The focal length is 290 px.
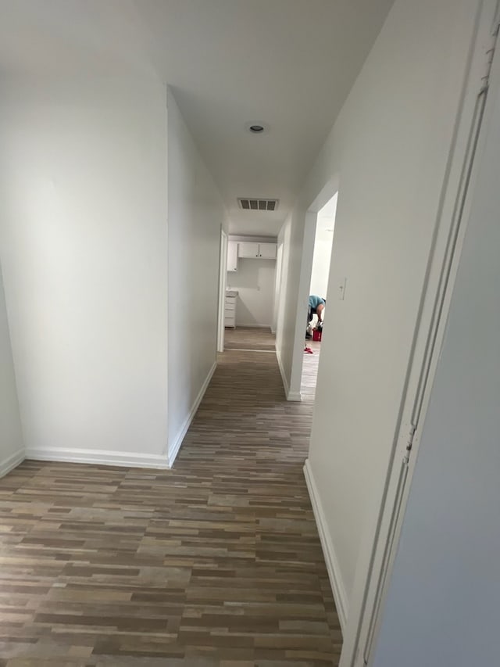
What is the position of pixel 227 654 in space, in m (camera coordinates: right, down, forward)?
(-0.08, 1.20, 1.07)

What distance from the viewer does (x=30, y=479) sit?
188 cm

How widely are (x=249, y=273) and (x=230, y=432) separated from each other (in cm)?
575

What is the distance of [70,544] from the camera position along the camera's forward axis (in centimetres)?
146

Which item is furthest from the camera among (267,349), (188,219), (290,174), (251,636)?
(267,349)

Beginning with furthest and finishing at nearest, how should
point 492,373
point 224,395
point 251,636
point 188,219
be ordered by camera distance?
1. point 224,395
2. point 188,219
3. point 251,636
4. point 492,373

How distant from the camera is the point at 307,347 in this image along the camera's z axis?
19.2 feet

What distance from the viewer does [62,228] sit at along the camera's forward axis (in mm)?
1773

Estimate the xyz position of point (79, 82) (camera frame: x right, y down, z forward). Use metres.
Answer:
(-0.95, -1.40, 1.60)

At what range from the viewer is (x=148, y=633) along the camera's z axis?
1119mm

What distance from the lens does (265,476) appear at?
204 cm

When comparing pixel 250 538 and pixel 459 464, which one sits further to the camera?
pixel 250 538

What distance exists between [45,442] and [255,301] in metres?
6.25

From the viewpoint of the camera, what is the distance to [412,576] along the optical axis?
2.54 feet

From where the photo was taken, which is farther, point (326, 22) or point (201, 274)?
point (201, 274)

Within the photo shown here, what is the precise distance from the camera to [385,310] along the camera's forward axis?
980 millimetres

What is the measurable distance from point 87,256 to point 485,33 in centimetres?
194

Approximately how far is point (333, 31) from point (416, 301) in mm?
1247

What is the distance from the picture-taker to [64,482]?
188 centimetres

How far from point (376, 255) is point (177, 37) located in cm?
130

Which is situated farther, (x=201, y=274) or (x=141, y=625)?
(x=201, y=274)

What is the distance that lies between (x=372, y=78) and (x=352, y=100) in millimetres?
295

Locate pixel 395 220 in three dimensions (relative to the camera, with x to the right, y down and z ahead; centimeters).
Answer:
(48, -37, 95)
